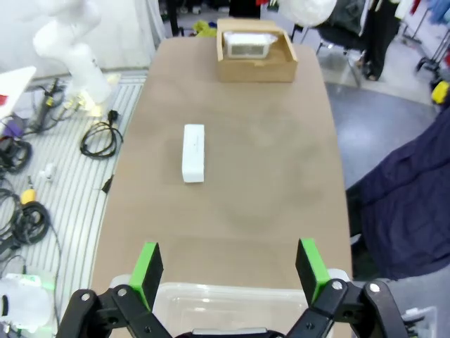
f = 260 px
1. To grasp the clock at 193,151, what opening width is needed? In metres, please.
The clock at 193,151: about 0.049 metres.
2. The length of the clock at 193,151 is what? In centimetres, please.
Roughly 14.1 centimetres at its longest.
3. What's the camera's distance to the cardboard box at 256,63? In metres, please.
About 0.711 metres.
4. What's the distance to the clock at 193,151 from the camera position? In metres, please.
Approximately 0.574 metres.
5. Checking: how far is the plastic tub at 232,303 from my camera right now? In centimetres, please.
It's 49.0 centimetres away.
